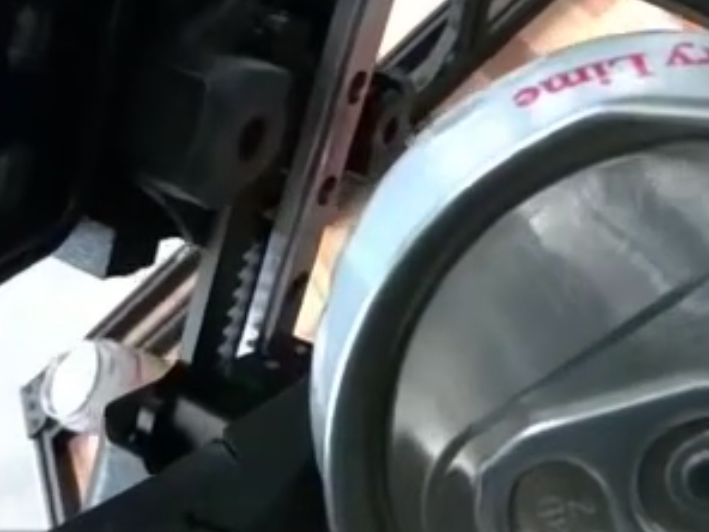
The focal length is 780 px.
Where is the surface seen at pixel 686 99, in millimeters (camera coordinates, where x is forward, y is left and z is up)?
(63, -29, 15)

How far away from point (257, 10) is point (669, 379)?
103mm

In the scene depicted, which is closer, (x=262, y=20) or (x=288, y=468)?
(x=288, y=468)

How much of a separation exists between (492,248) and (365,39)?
8.5 cm

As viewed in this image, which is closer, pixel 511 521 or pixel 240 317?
pixel 511 521

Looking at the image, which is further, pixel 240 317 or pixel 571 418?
pixel 240 317

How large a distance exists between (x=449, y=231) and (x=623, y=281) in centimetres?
1.6

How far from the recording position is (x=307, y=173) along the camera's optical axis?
0.507 ft

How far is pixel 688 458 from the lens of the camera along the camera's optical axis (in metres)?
0.065

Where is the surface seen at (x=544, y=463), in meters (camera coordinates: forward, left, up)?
(0.068, -0.017, -0.018)

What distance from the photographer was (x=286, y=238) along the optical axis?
161 millimetres

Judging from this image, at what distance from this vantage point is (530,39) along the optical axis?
61.6cm

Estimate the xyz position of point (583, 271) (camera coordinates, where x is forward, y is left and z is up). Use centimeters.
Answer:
(6.8, -2.1, -0.1)

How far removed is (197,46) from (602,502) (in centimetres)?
9.7

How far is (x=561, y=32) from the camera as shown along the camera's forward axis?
0.599 metres

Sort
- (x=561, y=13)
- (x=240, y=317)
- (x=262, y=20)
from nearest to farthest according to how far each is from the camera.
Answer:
(x=262, y=20) < (x=240, y=317) < (x=561, y=13)

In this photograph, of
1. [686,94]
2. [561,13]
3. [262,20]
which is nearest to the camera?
[686,94]

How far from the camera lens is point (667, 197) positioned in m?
0.065

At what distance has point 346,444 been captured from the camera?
0.072 meters

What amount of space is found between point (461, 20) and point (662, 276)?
0.601 m

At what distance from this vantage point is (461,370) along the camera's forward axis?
7.2 cm

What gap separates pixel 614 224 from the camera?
6.7 centimetres
